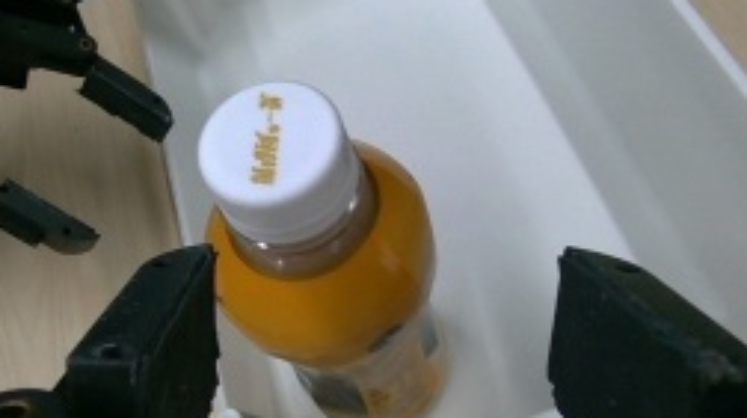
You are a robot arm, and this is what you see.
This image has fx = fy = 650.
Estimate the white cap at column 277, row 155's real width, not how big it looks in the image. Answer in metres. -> About 0.027 m, judging by the image.
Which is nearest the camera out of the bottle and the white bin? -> The bottle, by the look of it.
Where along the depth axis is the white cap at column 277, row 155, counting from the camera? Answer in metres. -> The camera is 0.122 m from the white cap at column 277, row 155.
